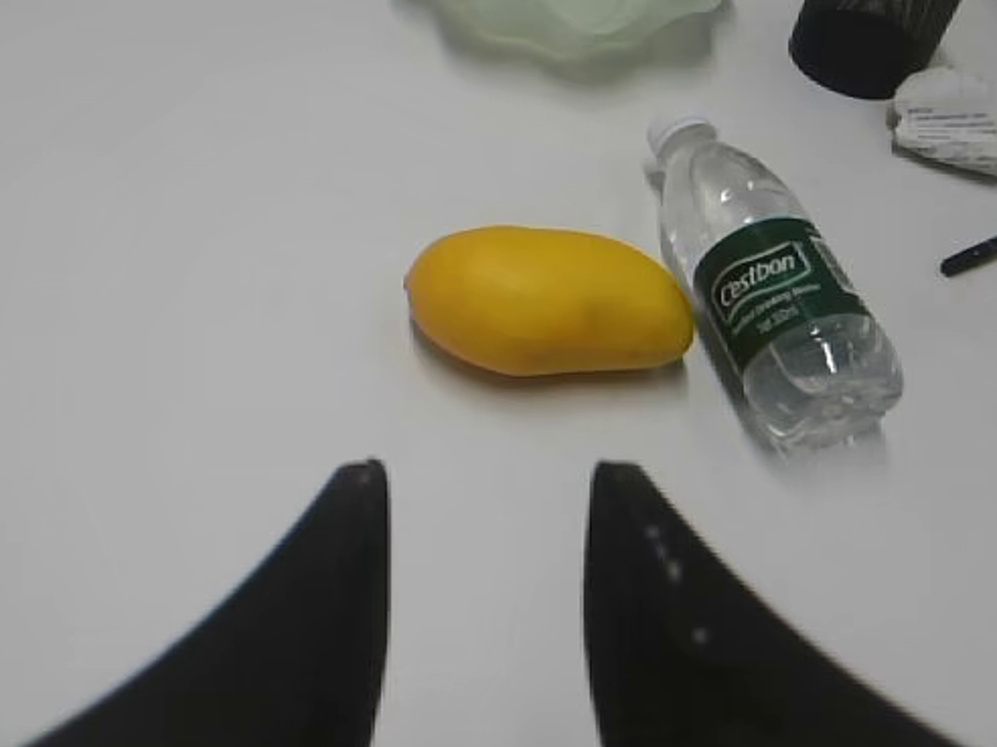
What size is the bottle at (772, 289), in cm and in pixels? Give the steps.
True size ≈ 17.2 cm
Endpoints: (679, 120), (852, 434)
Size in the image = √((852 - 679)² + (434 - 120)²) = 359 px
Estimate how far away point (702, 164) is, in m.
0.471
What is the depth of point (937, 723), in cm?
34.7
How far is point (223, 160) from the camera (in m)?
0.503
